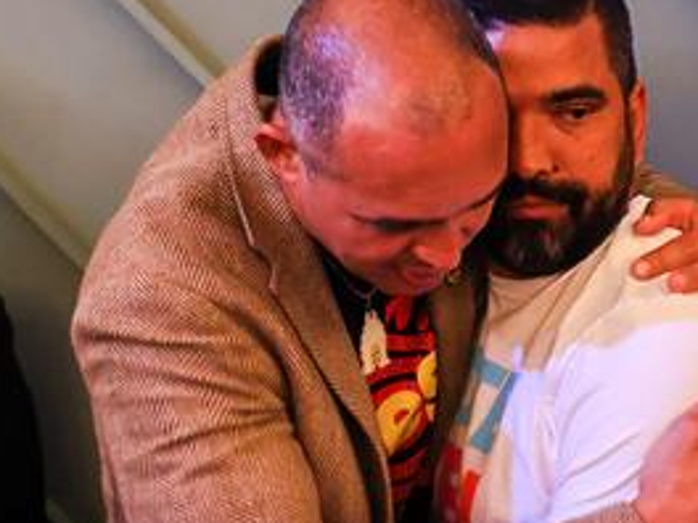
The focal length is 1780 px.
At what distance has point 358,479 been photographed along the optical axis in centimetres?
177

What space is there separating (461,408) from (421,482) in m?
0.10

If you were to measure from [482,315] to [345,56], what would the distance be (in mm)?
404

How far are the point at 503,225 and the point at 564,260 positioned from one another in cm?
7

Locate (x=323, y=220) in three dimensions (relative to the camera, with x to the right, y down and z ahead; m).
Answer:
(-0.02, -0.04, 1.73)

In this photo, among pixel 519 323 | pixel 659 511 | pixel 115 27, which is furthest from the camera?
pixel 115 27

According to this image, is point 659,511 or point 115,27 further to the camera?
point 115,27

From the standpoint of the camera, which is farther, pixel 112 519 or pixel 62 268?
pixel 62 268

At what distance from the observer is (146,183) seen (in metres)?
1.85

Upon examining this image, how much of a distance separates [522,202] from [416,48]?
10.4 inches

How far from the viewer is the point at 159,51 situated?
2708 millimetres

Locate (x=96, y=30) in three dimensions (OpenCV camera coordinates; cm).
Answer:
(-38, -35, 272)

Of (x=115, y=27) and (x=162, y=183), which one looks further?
(x=115, y=27)

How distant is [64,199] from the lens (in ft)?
9.07

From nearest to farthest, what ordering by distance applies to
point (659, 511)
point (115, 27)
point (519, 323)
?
1. point (659, 511)
2. point (519, 323)
3. point (115, 27)

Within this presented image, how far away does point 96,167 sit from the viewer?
2.75 metres

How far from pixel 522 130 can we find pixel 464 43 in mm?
192

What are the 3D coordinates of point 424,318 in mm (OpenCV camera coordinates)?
(81, 61, 1915)

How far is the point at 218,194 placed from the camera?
5.86 feet

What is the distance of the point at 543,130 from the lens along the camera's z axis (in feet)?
6.01

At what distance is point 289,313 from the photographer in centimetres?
177

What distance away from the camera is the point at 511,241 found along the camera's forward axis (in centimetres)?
186

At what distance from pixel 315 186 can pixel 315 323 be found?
0.48ft
